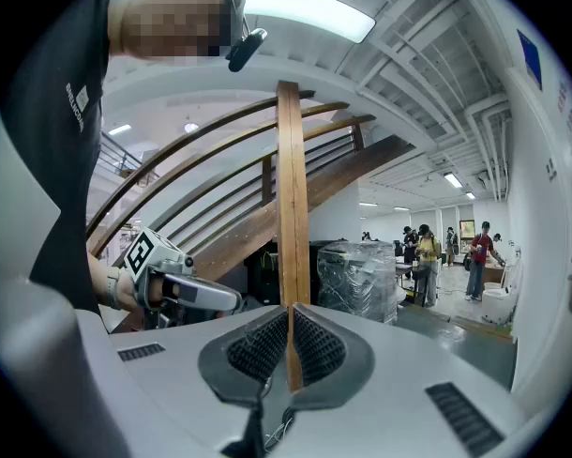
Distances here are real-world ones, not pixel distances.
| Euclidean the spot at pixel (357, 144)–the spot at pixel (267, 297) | 3594 millimeters |
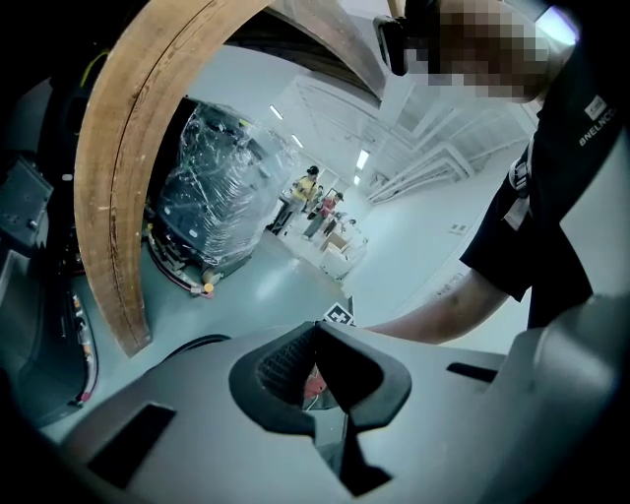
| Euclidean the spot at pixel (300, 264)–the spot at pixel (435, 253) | 1911 millimeters |
